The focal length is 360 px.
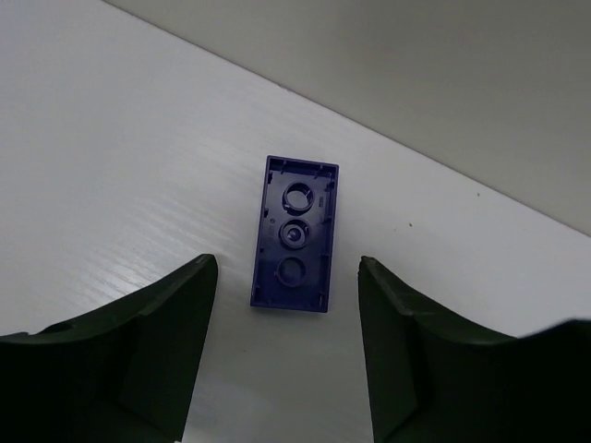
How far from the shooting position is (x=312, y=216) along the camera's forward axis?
0.516ft

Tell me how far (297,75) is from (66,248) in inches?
4.94

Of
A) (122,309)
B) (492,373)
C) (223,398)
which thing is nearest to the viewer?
(492,373)

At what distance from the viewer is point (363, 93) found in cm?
16.0

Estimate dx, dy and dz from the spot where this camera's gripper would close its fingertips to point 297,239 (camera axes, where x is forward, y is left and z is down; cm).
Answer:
(0.5, -0.7, -1.0)

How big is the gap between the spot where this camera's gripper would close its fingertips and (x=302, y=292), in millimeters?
15

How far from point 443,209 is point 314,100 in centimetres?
8.1

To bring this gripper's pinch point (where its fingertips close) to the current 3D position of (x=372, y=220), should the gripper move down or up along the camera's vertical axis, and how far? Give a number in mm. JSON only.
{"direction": "up", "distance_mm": 19}

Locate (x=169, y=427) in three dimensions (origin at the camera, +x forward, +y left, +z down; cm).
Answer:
(10.3, 3.6, 5.8)

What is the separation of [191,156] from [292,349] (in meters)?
0.096

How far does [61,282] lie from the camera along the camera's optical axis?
0.148m

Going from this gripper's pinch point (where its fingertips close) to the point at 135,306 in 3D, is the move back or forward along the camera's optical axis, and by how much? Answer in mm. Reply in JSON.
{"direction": "back", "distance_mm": 58}

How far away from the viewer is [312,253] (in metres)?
0.155

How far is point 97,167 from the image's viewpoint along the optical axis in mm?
157

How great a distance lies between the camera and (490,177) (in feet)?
0.567

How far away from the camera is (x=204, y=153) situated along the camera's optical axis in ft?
0.537

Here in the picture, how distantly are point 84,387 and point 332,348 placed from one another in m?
0.110

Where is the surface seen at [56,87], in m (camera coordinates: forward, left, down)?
(0.160, 0.107, -0.062)

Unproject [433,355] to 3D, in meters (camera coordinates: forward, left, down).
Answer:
(0.060, -0.023, 0.022)

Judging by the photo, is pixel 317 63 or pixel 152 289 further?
pixel 317 63

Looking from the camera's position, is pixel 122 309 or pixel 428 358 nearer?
pixel 428 358

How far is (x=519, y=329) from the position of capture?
0.168 m

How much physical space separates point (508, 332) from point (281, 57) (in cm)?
16.4

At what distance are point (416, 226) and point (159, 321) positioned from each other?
12.2cm

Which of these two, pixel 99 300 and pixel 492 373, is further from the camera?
pixel 99 300

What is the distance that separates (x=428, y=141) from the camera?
0.169m

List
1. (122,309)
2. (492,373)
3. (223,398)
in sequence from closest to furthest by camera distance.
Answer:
(492,373)
(122,309)
(223,398)
